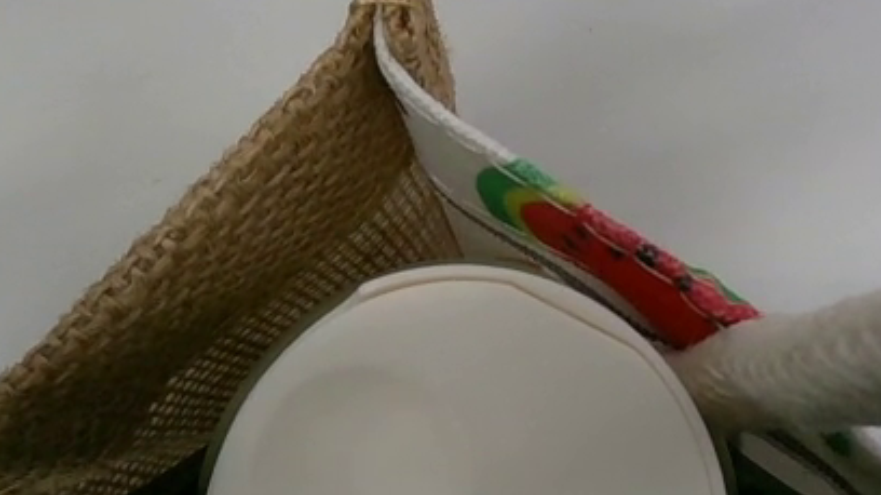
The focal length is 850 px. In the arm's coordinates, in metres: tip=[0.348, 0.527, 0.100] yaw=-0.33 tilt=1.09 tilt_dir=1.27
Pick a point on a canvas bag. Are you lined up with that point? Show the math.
Canvas bag: pixel (55, 422)
Spot straight below the gripper: (469, 435)
Offset right in the image ≈ -0.042 m
Offset up in the image ≈ -0.004 m
Image right, in the arm's axes = (cos(yaw), sin(yaw)) = (cos(-0.33), sin(-0.33)) = (0.946, -0.324)
Image up, in the arm's axes = (-sin(yaw), cos(yaw)) = (0.324, 0.946)
Move = offset right · image right + offset up · image up = -0.042 · (0.946, -0.324) + (-0.004) · (0.324, 0.946) = (-0.041, 0.010) m
New position = tip + move = (0.348, 0.527) + (-0.041, 0.010) = (0.307, 0.537) m
Distance to move = √((-0.041)² + 0.010²) = 0.042 m
Lined up (within 0.02 m)? 0.042 ≥ 0.02, so no
